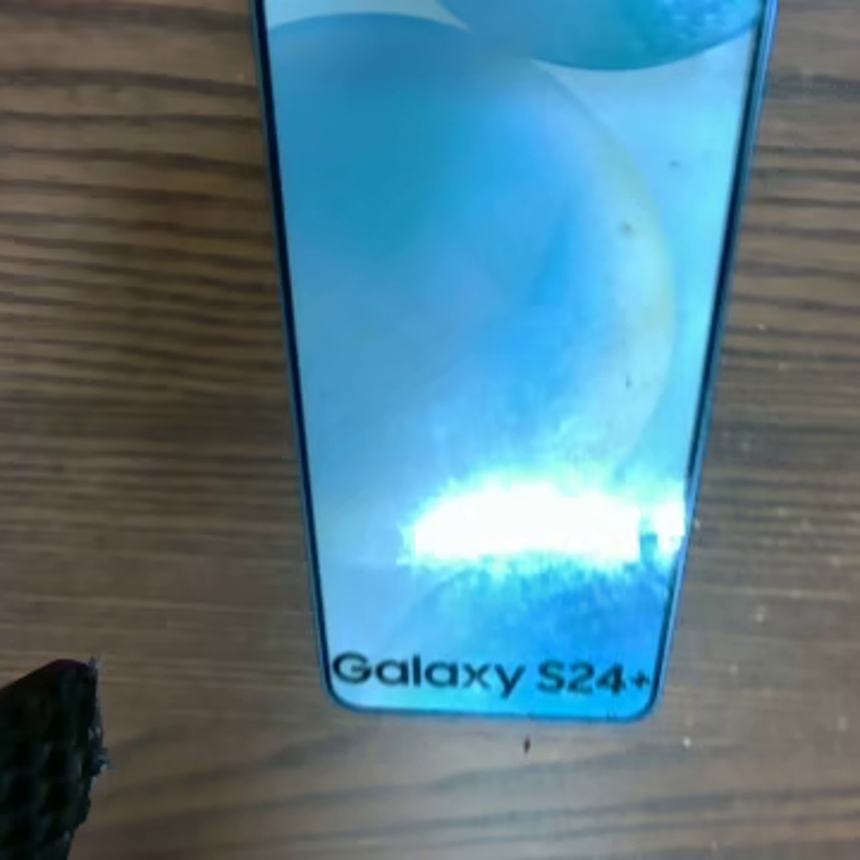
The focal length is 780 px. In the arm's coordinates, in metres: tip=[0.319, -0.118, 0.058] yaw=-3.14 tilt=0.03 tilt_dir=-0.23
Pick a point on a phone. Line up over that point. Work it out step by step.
Phone: pixel (498, 414)
Spot straight below the gripper: (479, 485)
Error right in the picture ≈ 0.003 m
Error up in the picture ≈ 0.015 m
Picture right, in the arm's axes = (cos(yaw), sin(yaw)) = (cos(-3.14), sin(-3.14)) = (-1.000, -0.002)
Picture up, in the arm's axes = (-sin(yaw), cos(yaw)) = (0.002, -1.000)
Move = error right · picture right + error up · picture up = 0.003 · (-1.000, -0.002) + 0.015 · (0.002, -1.000) = (-0.003, -0.015) m
Target = tip + move = (0.319, -0.118) + (-0.003, -0.015) = (0.316, -0.133) m
Distance to move = √((-0.003)² + (-0.015)²) = 0.015 m
Lined up before moving (within 0.02 m)? 0.015 < 0.02, so yes
